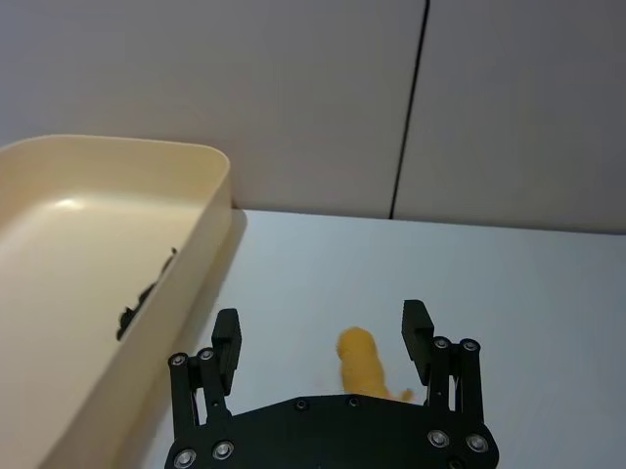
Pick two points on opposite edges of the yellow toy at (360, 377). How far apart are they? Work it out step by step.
Actual size ≈ 2.8 cm
Edges: (344, 389), (381, 363)
Apparent size = √((381 - 344)² + (389 - 363)²) = 45 px
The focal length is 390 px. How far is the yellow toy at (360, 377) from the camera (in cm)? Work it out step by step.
Distance = focal length × actual size / apparent size = 390 × 2.8 / 45 = 24.3 cm
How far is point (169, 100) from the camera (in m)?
0.378
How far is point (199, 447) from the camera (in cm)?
10.3
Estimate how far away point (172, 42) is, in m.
0.341
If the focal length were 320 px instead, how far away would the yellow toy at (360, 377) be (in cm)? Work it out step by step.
Distance = focal length × actual size / apparent size = 320 × 2.8 / 45 = 19.9 cm
